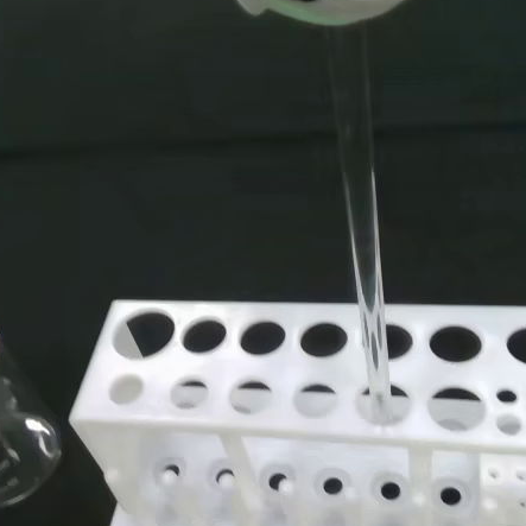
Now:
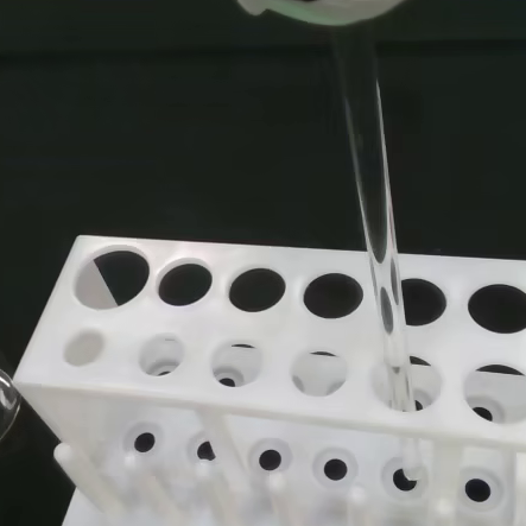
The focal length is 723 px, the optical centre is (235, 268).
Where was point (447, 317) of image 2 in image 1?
[413, 352]
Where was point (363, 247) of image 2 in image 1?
[346, 300]
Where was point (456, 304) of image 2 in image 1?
[420, 342]
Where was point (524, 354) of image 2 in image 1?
[473, 377]
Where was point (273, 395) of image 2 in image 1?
[281, 419]
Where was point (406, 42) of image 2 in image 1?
[373, 124]
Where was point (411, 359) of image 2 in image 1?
[388, 386]
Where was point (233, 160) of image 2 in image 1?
[231, 230]
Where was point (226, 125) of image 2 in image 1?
[223, 200]
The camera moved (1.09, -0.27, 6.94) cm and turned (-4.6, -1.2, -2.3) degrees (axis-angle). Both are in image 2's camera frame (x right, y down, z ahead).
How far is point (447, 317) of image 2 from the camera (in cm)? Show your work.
Same point in image 1: (413, 352)
Lens distortion: small
Corrected for the turn = (413, 352) rotated by (4.6, 1.2, 2.3) degrees = (426, 301)
Parallax in x = 426 - 447 = -21 px
Pixels from centre = 426 - 235 = 191 px
Depth = (focal length * move right - pixels from centre * move ahead) / parallax = (723 * 1.09 - 191 * 6.94) / (-21) = (788.07 - 1325.54) / (-21) = -537.47 / (-21) = 25.6 cm
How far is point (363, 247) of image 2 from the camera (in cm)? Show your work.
Same point in image 1: (346, 300)
Lens distortion: small
Corrected for the turn = (346, 300) rotated by (4.6, 1.2, 2.3) degrees = (361, 247)
Parallax in x = 361 - 363 = -2 px, too small to triangulate
Estimated depth: about 38.5 cm
